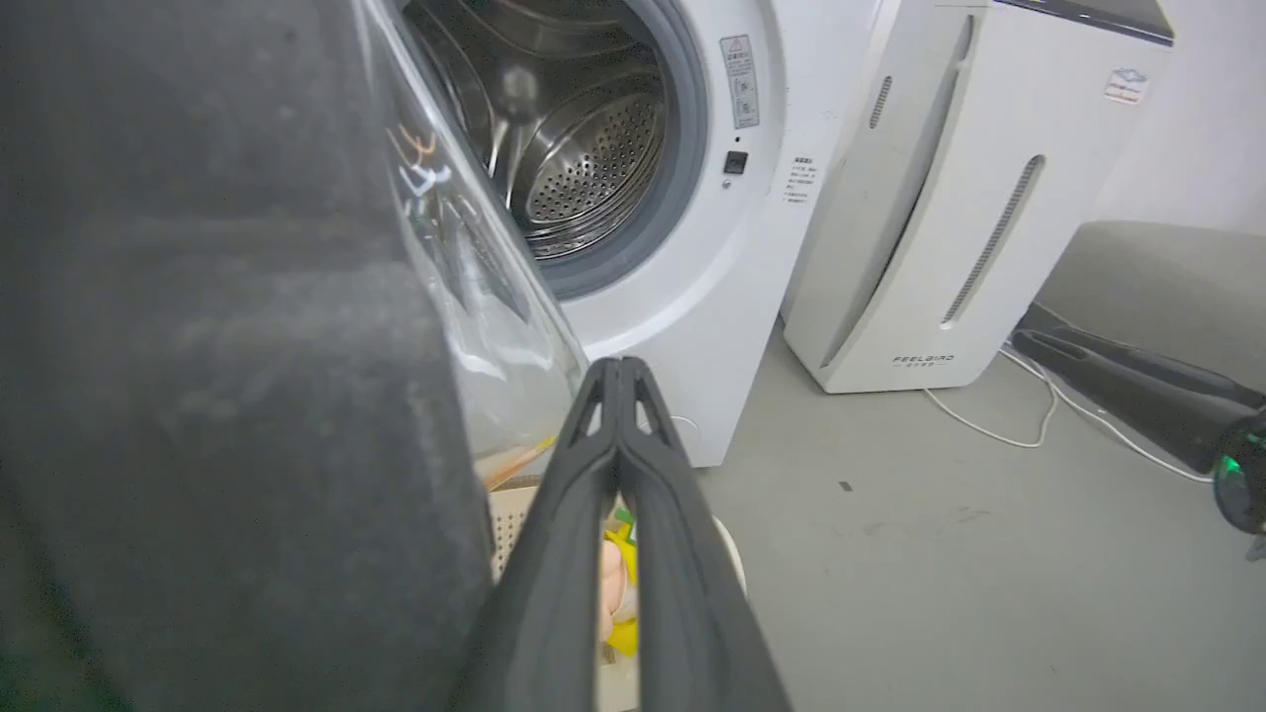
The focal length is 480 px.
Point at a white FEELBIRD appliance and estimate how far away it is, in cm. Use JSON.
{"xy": [949, 197], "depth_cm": 72.5}
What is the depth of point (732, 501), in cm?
74.2
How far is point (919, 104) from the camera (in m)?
0.706
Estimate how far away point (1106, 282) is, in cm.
105.2
